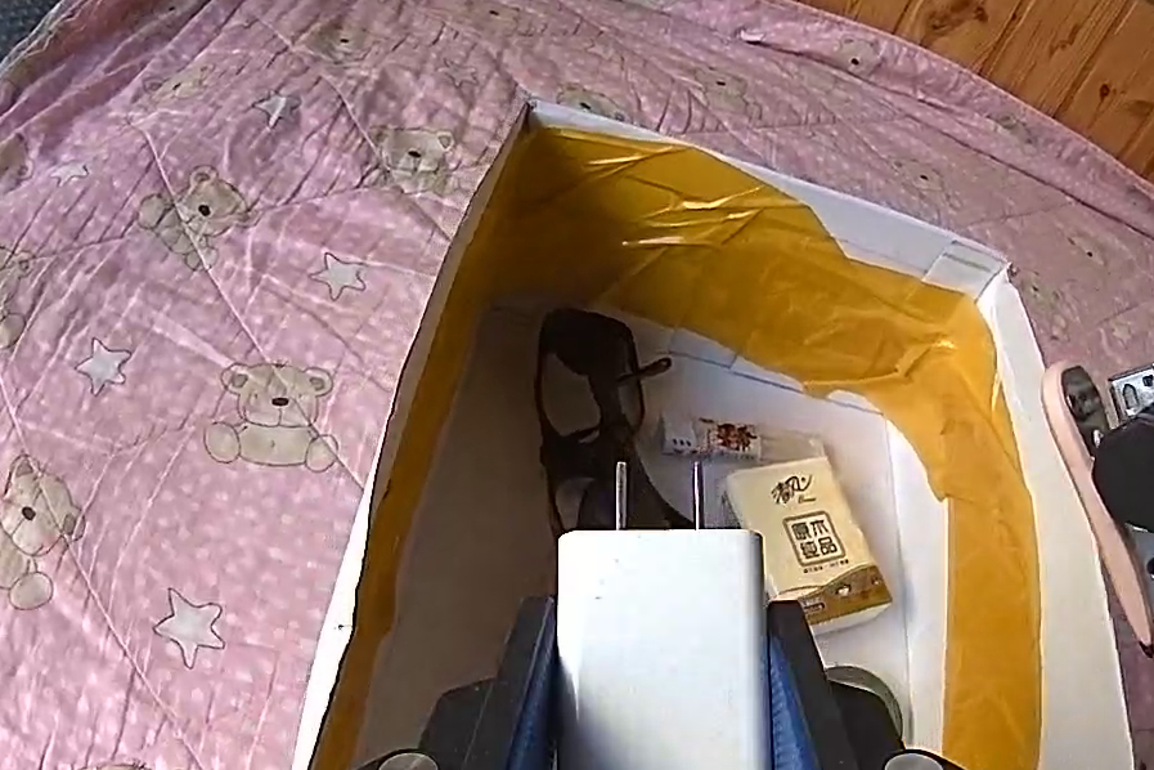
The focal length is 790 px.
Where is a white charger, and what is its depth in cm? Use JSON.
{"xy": [661, 616], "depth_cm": 10.9}
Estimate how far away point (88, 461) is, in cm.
26.9
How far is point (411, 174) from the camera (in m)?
0.42
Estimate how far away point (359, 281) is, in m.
0.37
